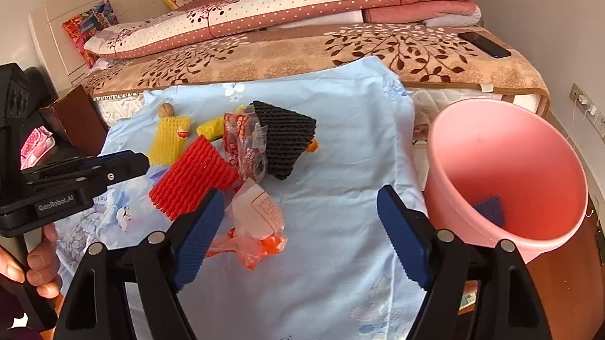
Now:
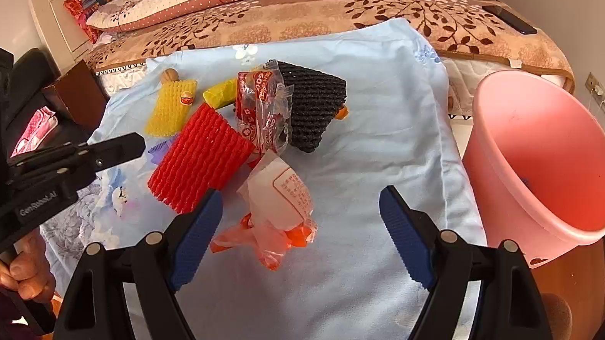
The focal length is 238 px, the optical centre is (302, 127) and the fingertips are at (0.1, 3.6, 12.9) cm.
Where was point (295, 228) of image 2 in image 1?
[268, 237]
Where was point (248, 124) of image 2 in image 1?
[233, 155]
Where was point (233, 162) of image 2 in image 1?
[221, 186]
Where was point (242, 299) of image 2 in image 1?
[228, 295]
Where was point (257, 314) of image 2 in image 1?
[239, 307]
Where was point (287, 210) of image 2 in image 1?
[262, 224]
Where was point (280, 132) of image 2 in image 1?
[258, 163]
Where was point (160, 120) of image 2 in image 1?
[159, 150]
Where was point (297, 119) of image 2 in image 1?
[273, 152]
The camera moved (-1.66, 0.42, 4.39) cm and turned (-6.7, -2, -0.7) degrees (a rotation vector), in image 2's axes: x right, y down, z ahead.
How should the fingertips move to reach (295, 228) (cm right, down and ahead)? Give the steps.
In image 1: (268, 237)
Lens distortion: too large to triangulate
Estimated depth ≈ 12.7 cm
Right of the camera ≈ -0.4 cm
Down from the camera ≈ 5.7 cm
From the fingertips = (right, down, depth) - fingertips = (-0.4, 5.7, 12.7) - (0.1, 3.6, 12.9) = (-0.5, 2.1, -0.2) cm
Would closing now pinch that exact spot? no
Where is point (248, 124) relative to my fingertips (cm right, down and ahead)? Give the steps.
In image 1: (233, 155)
Lens distortion: small
Corrected for the turn = (233, 155) rotated by (6.7, 2, 0.7) degrees = (242, 126)
Disparity in x = 242 - 248 = -6 px, too small to triangulate
Estimated depth ≈ 19.5 cm
Right of the camera = (x - centre x) * depth / focal length = (248 - 302) * 19.5 / 238 = -4.4 cm
Down from the camera = (y - centre y) * depth / focal length = (124 - 127) * 19.5 / 238 = -0.2 cm
From the fingertips = (right, down, depth) - fingertips = (-4.4, -0.2, 19.5) - (0.1, 3.6, 12.9) = (-4.5, -3.8, 6.6) cm
Would closing now pinch that exact spot? no
